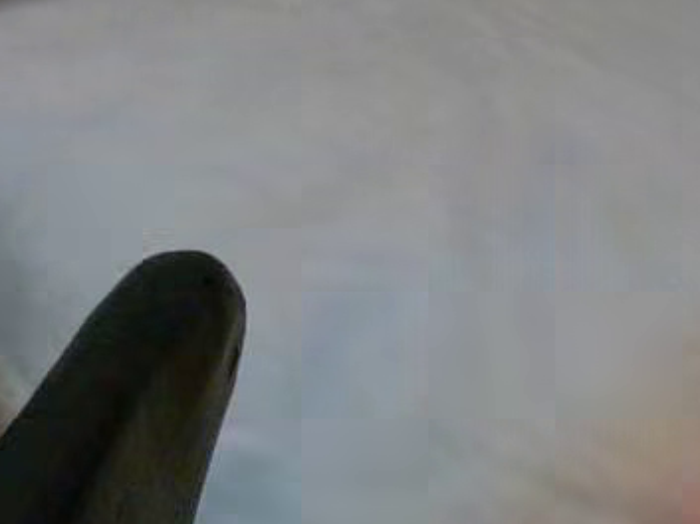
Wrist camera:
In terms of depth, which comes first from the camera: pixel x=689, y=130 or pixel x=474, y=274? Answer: pixel x=474, y=274
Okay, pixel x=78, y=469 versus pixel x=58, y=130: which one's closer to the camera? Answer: pixel x=78, y=469
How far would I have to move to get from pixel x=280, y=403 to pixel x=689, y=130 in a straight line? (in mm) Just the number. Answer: 317
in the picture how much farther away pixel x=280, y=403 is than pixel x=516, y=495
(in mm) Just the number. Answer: 47
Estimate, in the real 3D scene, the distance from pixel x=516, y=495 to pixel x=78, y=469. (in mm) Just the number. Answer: 249
